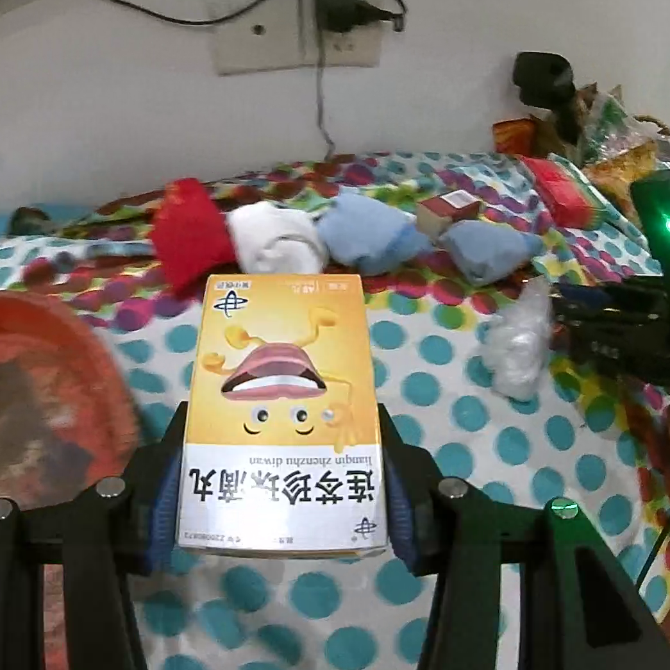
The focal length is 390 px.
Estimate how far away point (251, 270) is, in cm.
26.8
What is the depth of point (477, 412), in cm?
20.7
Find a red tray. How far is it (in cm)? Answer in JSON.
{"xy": [32, 395], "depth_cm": 22.3}
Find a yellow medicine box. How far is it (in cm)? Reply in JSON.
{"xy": [281, 414], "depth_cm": 9.8}
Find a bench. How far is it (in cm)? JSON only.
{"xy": [447, 395], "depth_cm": 21.7}
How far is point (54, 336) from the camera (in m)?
0.244
